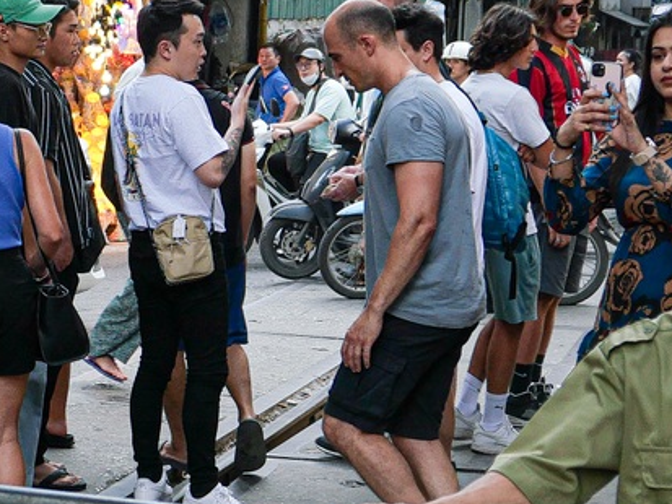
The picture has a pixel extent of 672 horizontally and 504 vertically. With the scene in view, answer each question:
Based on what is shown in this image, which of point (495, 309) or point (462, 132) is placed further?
point (495, 309)

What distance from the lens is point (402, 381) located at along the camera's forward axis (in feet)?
19.0

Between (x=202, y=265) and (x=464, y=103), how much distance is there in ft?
3.86

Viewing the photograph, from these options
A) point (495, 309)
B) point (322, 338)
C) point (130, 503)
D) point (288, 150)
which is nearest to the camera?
point (130, 503)

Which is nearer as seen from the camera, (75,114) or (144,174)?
(144,174)

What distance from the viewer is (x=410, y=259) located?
18.7ft

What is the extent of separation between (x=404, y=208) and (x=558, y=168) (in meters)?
1.18

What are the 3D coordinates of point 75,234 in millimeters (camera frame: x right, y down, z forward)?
(-1080, -71, 7297)

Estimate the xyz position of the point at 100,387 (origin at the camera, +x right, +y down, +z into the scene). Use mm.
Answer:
(-1355, 780, 10080)

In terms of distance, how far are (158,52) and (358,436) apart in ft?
6.31

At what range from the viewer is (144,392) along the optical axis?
22.9 feet

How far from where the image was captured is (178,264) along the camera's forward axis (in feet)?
22.1

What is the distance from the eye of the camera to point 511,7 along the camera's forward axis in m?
8.06

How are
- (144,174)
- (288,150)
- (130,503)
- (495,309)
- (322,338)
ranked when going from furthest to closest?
(288,150) > (322,338) > (495,309) > (144,174) > (130,503)

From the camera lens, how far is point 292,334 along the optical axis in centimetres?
1219

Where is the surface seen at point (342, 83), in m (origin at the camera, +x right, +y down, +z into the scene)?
(0.05, -1.47, 15.48)

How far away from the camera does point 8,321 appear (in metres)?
6.21

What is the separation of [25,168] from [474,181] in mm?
1587

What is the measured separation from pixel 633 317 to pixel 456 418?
12.7 feet

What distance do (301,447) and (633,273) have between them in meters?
3.80

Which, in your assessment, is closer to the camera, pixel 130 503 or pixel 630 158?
pixel 130 503

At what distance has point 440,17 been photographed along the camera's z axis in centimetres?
740

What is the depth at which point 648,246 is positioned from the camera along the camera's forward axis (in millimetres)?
5176
